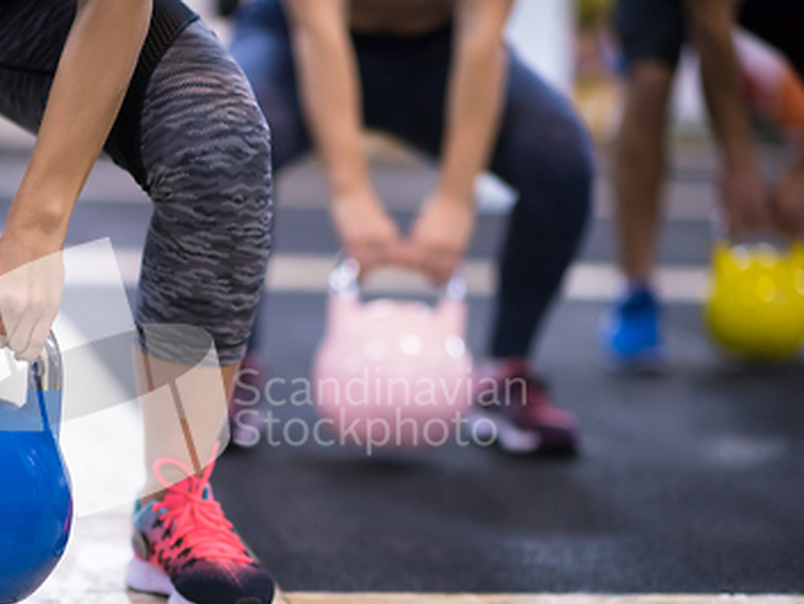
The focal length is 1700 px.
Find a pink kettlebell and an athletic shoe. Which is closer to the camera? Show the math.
Pink kettlebell: at (392, 365), depth: about 213.6 cm
Athletic shoe: at (197, 557), depth: about 163.7 cm
Compare the depths: 163.7 < 213.6
Closer: athletic shoe
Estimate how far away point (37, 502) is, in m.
1.463
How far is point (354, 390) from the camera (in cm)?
216.3
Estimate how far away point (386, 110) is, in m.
2.380
